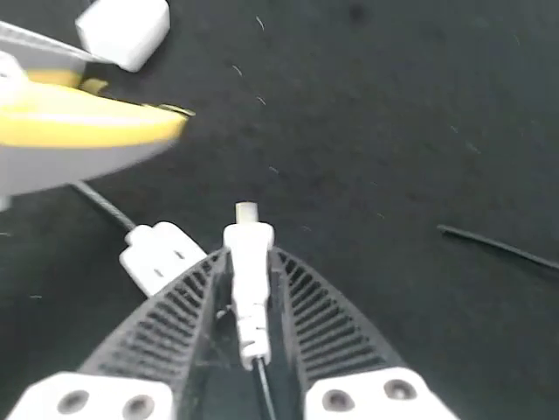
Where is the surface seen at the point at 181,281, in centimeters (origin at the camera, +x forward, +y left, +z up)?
(10.5, 2.5, -2.0)

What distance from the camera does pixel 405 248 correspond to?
0.700 ft

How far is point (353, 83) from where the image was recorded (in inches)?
9.75

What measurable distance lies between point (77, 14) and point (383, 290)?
0.780 ft

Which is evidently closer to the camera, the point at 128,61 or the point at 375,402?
the point at 375,402

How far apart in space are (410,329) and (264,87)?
6.18 inches

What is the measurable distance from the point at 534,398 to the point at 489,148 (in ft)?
0.45

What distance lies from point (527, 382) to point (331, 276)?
0.11m

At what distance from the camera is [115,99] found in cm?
22.2

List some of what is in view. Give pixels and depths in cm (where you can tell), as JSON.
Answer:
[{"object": "prongs", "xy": [246, 211]}, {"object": "small white plug", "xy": [249, 267], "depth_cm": 11.8}]

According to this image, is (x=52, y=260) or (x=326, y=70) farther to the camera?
(x=326, y=70)

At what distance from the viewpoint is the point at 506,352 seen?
0.657ft

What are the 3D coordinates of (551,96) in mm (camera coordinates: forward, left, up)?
(263, -184, 71)

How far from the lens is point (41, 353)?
0.18 metres

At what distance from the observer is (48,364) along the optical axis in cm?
17.5

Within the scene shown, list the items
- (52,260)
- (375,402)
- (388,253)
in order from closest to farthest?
(375,402) < (52,260) < (388,253)

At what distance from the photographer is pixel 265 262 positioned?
0.12 meters

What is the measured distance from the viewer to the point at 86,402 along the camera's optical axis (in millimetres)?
72
